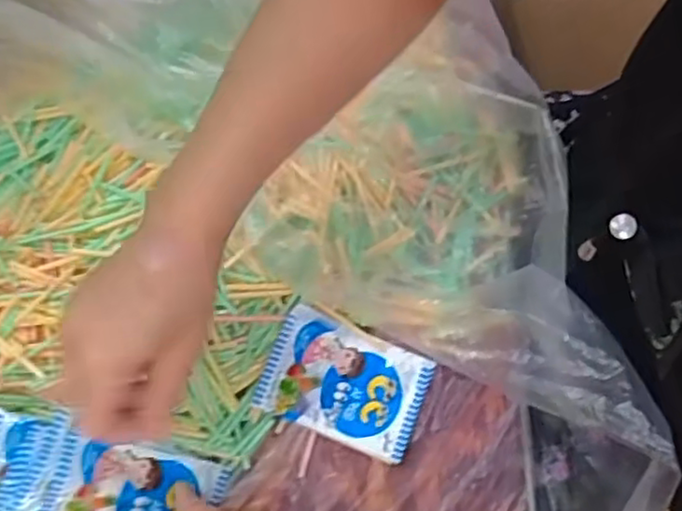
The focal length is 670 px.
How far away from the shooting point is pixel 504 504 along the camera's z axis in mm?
430

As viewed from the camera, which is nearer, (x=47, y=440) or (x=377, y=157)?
(x=47, y=440)

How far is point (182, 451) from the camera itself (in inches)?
17.16

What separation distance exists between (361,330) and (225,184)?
17.8 centimetres

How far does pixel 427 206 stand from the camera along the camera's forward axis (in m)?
0.47

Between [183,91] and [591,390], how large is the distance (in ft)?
1.05

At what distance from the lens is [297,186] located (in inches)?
18.24

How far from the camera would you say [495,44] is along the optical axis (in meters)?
0.47

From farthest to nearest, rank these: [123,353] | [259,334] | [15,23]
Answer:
[259,334], [15,23], [123,353]

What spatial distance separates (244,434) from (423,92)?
0.26 metres

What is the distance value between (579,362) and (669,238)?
0.397 feet

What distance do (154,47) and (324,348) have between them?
227mm

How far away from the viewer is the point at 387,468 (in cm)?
44.0

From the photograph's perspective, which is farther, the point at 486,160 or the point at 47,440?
the point at 486,160

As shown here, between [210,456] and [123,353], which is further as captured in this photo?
[210,456]

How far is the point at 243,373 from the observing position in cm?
45.4

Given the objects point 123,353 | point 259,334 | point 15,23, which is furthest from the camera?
point 259,334

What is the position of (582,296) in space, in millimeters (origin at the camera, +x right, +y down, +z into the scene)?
(142, 24, 397)

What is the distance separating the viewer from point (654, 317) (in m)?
0.28

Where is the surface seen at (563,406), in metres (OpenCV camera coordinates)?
(0.119, 0.081, 0.362)

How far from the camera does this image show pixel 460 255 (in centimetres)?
45.5

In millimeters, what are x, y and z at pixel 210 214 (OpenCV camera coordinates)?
(-64, -20, 328)

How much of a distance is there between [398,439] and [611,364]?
0.15m
